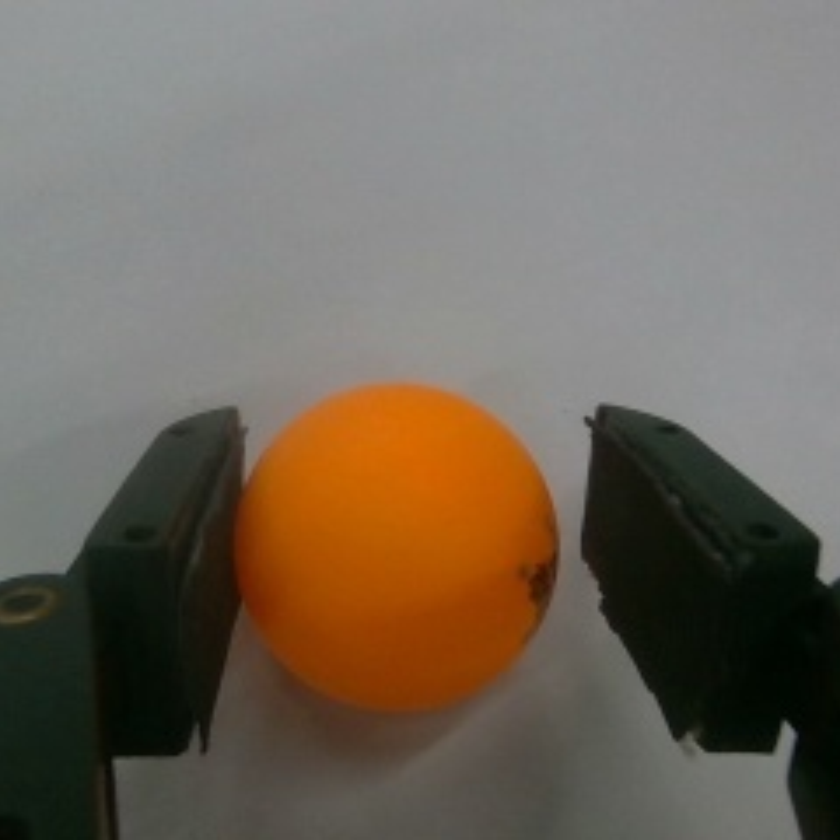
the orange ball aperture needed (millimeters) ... 32
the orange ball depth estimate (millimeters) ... 78
